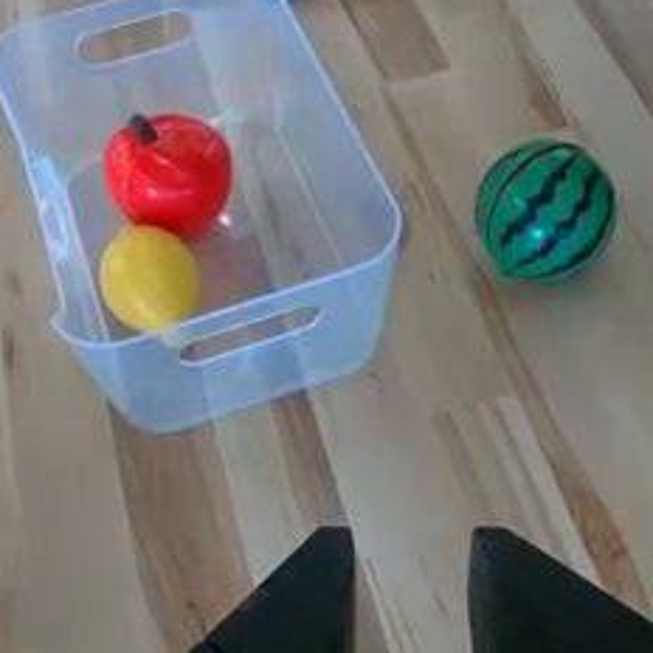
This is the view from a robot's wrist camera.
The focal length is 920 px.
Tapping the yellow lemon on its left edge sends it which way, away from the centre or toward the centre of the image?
toward the centre
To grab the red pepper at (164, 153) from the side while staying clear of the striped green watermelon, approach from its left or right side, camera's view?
left
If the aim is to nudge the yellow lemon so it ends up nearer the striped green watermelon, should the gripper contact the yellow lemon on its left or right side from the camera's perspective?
left
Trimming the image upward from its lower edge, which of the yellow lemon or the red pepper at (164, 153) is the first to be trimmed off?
the yellow lemon
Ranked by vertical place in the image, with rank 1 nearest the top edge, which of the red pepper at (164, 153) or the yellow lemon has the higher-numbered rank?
the yellow lemon
